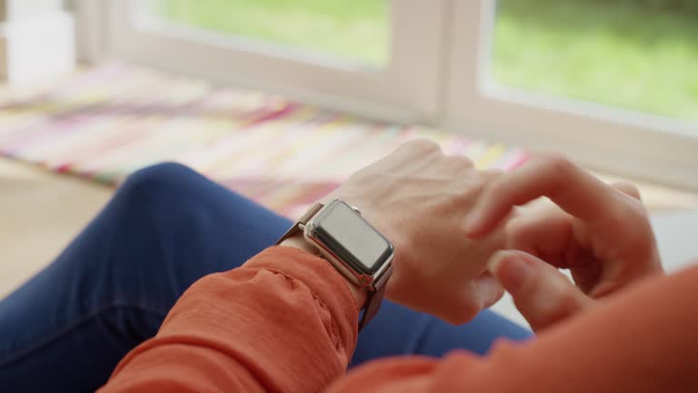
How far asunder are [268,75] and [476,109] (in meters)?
0.71

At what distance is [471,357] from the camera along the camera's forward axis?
0.36 meters

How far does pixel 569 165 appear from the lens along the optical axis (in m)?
0.72

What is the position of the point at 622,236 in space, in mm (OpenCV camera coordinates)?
(227, 33, 738)

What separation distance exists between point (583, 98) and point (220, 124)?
1012 millimetres

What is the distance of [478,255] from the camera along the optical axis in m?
0.91

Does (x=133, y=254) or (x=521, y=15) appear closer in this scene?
(x=133, y=254)

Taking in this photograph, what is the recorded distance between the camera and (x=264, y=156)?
2.34 m

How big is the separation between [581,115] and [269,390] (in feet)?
6.01

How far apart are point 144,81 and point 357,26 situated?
0.72m

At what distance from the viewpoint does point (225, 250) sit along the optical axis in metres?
1.07

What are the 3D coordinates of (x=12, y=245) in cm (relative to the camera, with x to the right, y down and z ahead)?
(-73, 11, 194)

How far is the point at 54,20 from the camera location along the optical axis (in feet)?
9.59

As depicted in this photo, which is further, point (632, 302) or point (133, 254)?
point (133, 254)

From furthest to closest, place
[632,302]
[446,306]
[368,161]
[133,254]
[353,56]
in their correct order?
[353,56], [368,161], [133,254], [446,306], [632,302]

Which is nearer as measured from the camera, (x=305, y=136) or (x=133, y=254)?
(x=133, y=254)

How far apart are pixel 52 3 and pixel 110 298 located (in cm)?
215

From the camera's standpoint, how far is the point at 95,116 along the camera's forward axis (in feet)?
8.48

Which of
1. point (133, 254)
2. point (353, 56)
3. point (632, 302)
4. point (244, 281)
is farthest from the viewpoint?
point (353, 56)

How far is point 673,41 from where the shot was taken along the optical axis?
274cm

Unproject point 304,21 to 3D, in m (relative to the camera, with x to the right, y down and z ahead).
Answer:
(-0.15, -0.60, 3.03)

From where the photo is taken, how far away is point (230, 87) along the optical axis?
2.85m

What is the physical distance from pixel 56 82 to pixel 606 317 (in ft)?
9.06
